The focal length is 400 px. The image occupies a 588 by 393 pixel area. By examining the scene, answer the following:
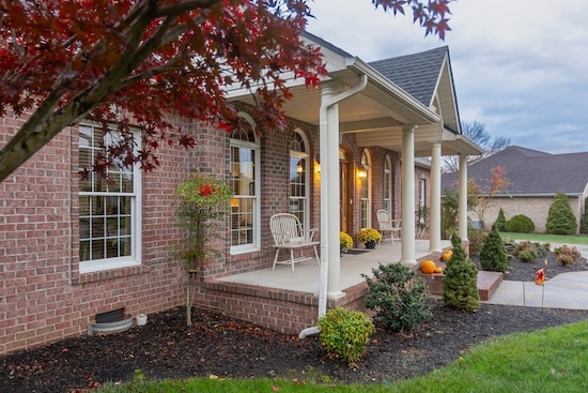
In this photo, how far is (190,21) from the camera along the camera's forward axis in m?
1.71

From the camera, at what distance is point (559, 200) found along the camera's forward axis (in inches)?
950

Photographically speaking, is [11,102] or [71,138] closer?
[11,102]

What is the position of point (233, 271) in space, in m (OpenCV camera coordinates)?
(-0.99, 1.22, 6.54)

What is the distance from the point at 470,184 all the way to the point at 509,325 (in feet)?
37.2

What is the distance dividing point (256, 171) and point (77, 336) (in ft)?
12.6

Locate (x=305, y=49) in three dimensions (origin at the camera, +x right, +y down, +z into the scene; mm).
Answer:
(59, -797, 2187)

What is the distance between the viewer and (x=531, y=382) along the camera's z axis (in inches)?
144

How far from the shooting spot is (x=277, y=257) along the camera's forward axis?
7071 millimetres

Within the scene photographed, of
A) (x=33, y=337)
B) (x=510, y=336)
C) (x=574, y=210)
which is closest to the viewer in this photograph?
(x=33, y=337)

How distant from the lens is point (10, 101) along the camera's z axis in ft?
7.37

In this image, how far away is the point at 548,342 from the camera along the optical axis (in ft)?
15.7

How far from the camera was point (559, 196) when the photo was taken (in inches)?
952

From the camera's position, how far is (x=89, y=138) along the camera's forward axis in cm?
499

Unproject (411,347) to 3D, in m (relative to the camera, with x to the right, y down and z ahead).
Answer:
(1.35, 1.75, 4.72)

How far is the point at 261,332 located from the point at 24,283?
277cm

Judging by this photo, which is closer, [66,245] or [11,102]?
[11,102]

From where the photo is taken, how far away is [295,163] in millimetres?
8333

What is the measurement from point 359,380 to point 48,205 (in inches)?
149

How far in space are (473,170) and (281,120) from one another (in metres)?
32.7

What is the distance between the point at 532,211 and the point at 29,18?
29403 millimetres

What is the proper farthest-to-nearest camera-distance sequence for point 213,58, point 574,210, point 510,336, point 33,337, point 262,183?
point 574,210 → point 262,183 → point 510,336 → point 33,337 → point 213,58

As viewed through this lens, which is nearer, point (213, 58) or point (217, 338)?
point (213, 58)
